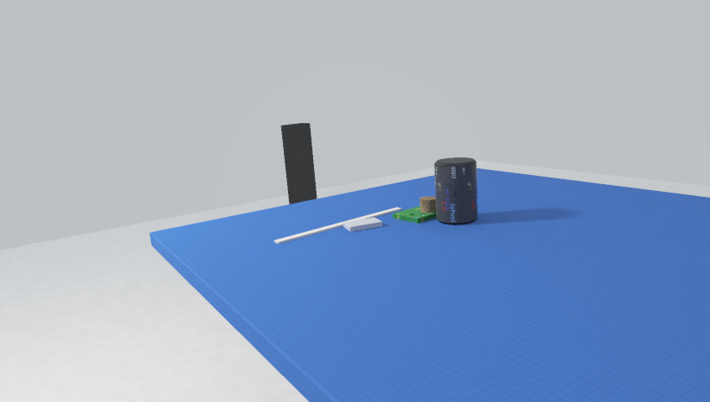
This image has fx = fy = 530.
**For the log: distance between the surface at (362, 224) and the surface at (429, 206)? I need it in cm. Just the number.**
13.8

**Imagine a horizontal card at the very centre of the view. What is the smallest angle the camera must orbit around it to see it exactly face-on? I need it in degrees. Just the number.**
78

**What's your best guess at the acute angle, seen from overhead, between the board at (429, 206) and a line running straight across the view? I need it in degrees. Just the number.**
39

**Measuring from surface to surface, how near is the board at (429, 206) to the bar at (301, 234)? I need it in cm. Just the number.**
3.3

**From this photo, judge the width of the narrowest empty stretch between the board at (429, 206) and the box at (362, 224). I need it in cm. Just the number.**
4.0

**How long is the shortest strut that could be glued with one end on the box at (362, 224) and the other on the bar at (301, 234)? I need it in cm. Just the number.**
0.7

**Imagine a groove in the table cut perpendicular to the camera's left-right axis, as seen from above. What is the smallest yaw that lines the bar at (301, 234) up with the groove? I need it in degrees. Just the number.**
53

